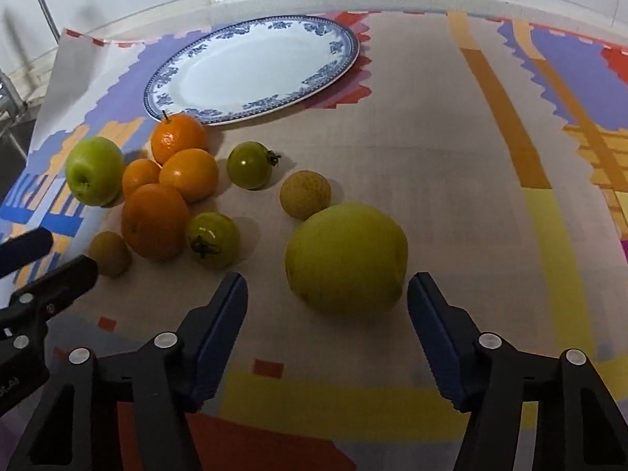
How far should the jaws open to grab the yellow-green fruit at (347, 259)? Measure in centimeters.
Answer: The yellow-green fruit at (347, 259): about 4.8 centimeters.
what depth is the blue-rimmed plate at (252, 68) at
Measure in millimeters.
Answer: 292 millimeters from the camera.
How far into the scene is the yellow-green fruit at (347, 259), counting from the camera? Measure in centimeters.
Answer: I'd estimate 11.0 centimeters.
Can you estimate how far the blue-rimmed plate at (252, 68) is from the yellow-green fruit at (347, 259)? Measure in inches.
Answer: 9.7 inches or so.
